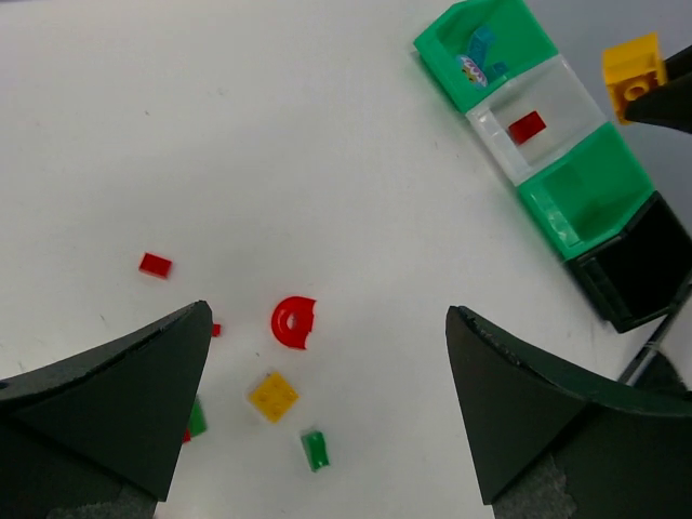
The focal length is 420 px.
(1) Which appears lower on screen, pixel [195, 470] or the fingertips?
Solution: In the image, pixel [195, 470] appears lower than the fingertips.
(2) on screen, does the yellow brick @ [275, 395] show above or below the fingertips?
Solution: The yellow brick @ [275, 395] appears below the fingertips in the camera image.
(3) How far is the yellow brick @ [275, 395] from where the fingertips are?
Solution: 24.8 cm, roughly.
